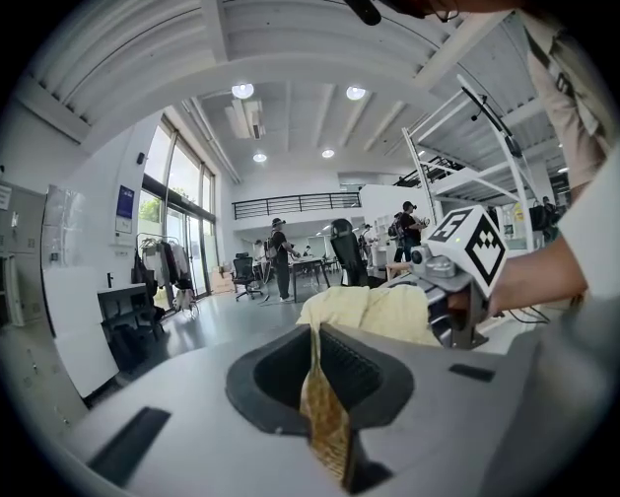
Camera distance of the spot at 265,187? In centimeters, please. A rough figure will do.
651 centimeters
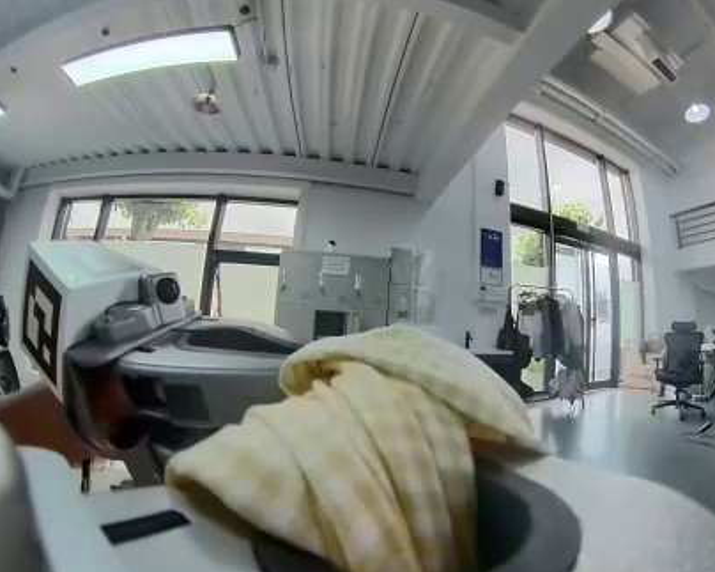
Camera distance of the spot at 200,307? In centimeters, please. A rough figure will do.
287 centimeters
